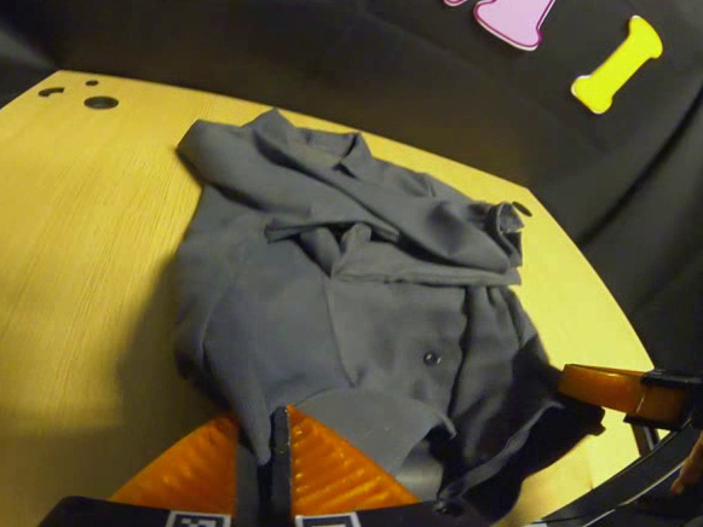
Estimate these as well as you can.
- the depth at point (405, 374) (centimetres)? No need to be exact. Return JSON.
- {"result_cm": 29}
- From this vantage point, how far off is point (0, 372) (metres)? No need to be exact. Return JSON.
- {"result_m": 0.16}
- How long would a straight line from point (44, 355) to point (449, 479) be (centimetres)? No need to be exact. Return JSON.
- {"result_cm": 28}
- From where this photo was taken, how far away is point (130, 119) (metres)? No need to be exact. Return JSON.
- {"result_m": 0.44}
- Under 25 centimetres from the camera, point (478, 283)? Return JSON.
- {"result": false}
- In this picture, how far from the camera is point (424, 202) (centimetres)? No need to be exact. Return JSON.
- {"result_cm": 47}
